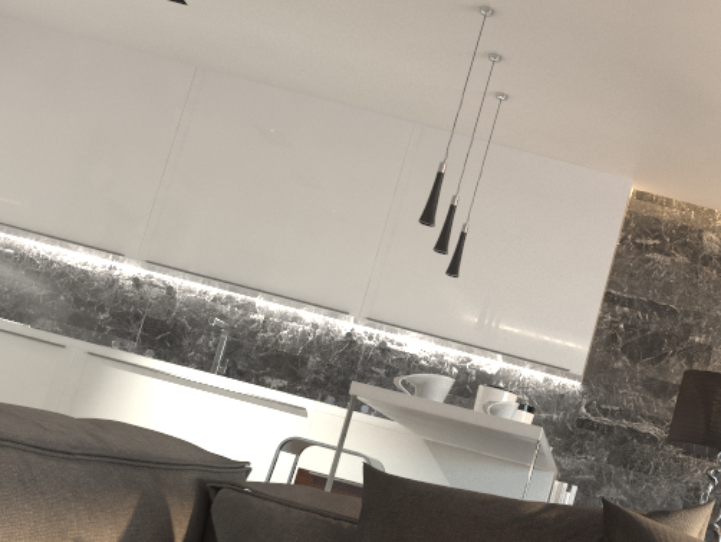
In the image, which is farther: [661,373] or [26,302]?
[26,302]

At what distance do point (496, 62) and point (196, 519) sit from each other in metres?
3.72

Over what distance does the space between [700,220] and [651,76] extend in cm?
184

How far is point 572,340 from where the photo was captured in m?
6.18

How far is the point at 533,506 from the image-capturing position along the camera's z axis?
1.62m

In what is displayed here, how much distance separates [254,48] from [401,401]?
8.79ft

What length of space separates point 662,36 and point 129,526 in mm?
3378

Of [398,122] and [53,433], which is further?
[398,122]

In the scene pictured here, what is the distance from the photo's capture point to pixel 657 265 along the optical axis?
6.53m

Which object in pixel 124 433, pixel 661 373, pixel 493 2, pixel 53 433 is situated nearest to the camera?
pixel 53 433

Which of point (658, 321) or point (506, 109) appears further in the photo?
point (658, 321)

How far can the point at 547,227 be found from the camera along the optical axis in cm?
631

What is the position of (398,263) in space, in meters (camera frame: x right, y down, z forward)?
(0.19, -0.04, 6.40)

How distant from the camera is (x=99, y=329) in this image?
693 centimetres

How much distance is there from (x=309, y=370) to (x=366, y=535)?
16.7 feet

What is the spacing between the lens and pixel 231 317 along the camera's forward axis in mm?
6824

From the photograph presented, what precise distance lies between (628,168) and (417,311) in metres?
1.26

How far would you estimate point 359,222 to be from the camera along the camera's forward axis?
6475mm

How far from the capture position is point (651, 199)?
661cm

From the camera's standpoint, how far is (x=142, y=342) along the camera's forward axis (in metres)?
6.88

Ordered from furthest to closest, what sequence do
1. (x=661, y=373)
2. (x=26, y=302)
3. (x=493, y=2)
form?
(x=26, y=302) > (x=661, y=373) > (x=493, y=2)

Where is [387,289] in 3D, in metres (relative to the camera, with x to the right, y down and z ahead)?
(0.13, 0.09, 6.38)

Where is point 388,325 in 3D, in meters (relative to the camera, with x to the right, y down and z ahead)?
(0.14, 0.27, 6.34)
